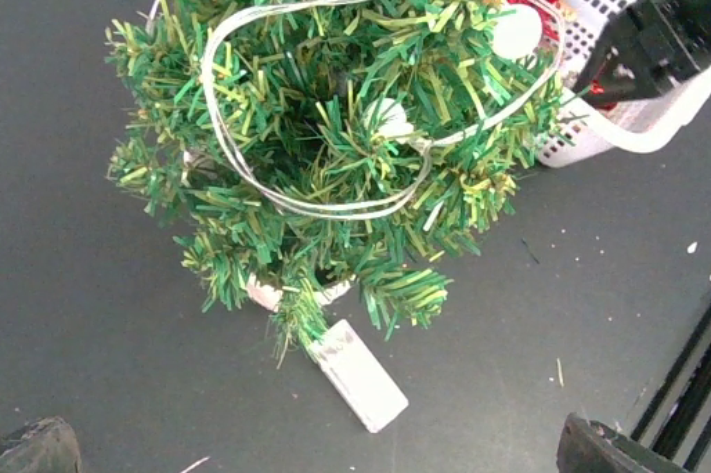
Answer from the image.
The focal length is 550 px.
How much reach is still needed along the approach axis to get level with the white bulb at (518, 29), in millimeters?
102 mm.
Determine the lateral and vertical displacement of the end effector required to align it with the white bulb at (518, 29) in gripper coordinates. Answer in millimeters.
The gripper should go 57 mm right and 64 mm up.
